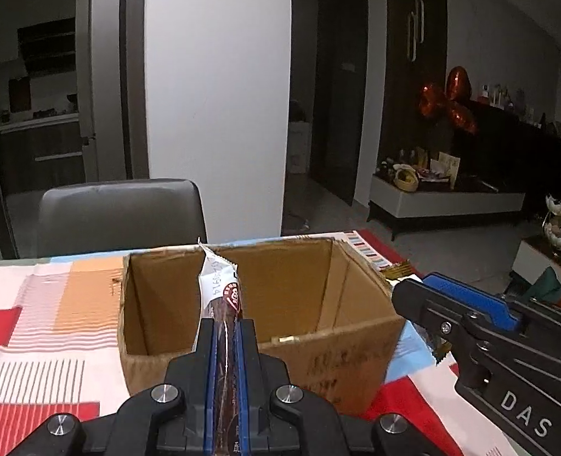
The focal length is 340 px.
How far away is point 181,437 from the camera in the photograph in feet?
0.209

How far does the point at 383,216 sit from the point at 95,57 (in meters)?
2.255

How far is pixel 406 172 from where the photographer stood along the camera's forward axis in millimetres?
2301

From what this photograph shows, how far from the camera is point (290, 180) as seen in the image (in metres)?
3.559

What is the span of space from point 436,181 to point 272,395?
2.662 m

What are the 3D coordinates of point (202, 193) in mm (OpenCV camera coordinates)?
(-335, -148, 1420)

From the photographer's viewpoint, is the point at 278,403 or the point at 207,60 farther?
the point at 207,60

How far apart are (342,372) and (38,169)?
136.85 inches

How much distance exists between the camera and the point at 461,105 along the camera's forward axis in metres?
2.357

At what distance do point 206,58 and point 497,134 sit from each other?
289.0 centimetres

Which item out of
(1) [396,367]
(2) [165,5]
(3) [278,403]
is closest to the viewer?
(3) [278,403]

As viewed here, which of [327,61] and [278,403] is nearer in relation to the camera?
[278,403]

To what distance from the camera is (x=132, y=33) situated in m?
1.042

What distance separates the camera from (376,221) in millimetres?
2697

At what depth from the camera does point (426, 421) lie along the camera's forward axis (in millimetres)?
323

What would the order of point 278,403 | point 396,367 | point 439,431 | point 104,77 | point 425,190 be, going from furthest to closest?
1. point 425,190
2. point 104,77
3. point 396,367
4. point 439,431
5. point 278,403

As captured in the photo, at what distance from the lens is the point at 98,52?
3.848 ft

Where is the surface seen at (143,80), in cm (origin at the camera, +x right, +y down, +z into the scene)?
(-50.7, -57.7, 113.7)

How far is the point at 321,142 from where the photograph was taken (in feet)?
11.385

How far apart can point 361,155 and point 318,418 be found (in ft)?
9.535

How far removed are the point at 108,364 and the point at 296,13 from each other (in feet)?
12.244

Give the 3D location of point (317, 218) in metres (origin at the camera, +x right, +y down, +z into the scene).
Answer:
(0.300, -0.075, 2.700)

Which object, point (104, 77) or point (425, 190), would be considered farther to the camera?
point (425, 190)
